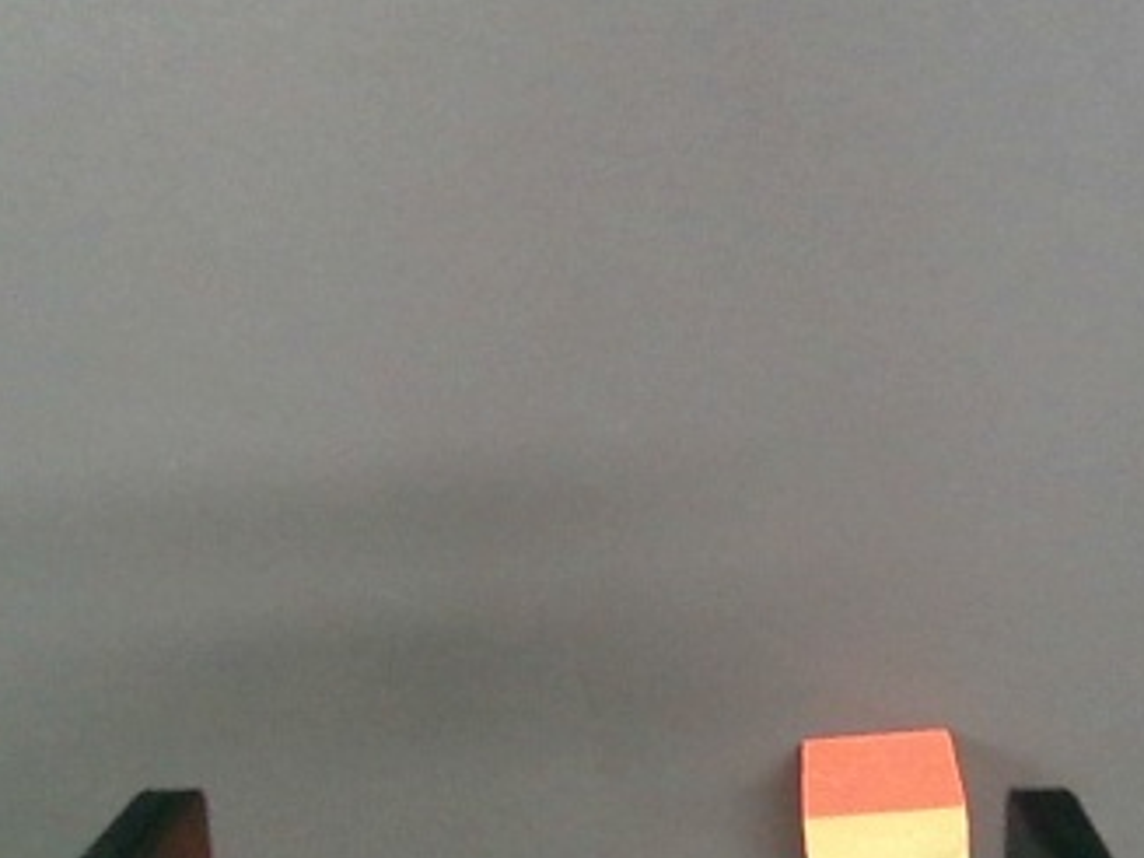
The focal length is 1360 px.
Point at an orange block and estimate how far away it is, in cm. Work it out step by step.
Location: (883, 793)
Edges: (805, 855), (968, 841)
Size in the image = √((968 - 805)² + (855 - 841)²) = 164 px
Physical size ≈ 6.1 cm
Depth = focal length · physical size / size in the image = 1360 · 6.1 / 164 = 50.6 cm
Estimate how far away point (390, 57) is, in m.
0.518
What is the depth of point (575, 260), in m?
0.528
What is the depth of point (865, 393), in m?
0.529
